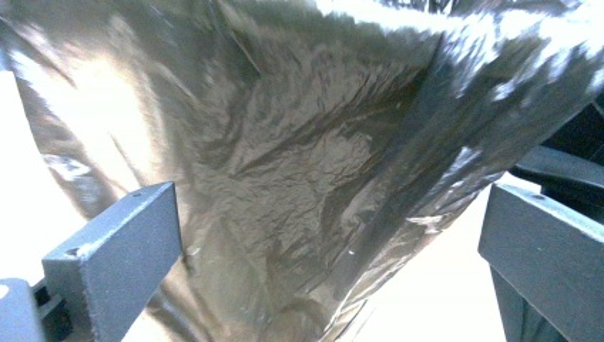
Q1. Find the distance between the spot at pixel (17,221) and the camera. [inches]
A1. Along the camera's viewing axis, the spot at pixel (17,221) is 9.2 in out.

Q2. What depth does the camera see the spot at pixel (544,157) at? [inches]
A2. Measured from the camera, the spot at pixel (544,157) is 18.0 in away.

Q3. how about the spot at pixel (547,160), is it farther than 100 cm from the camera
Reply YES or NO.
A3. NO

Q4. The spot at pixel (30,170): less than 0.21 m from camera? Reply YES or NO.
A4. NO

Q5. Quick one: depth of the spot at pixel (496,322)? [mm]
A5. The distance between the lens and the spot at pixel (496,322) is 237 mm.

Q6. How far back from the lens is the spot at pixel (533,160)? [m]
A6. Relative to the camera, the spot at pixel (533,160) sits at a depth of 0.448 m.

